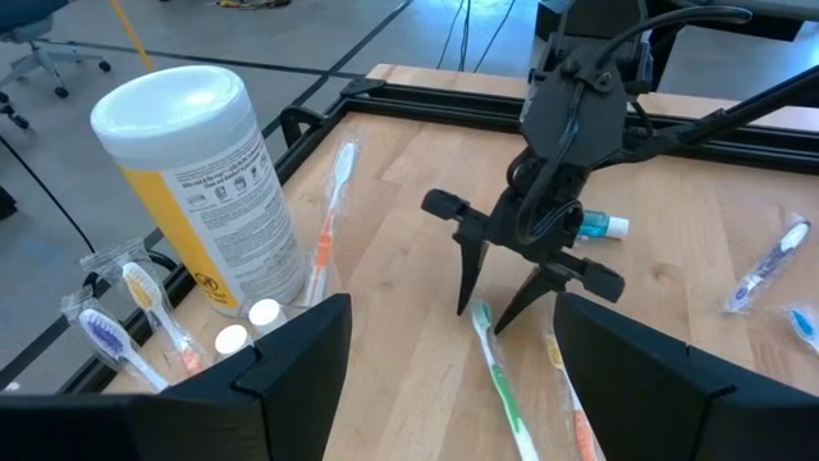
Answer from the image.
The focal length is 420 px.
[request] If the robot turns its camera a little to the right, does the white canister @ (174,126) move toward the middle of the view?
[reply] no
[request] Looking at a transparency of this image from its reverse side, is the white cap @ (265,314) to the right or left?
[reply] right
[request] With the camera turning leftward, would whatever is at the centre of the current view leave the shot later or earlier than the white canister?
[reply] earlier
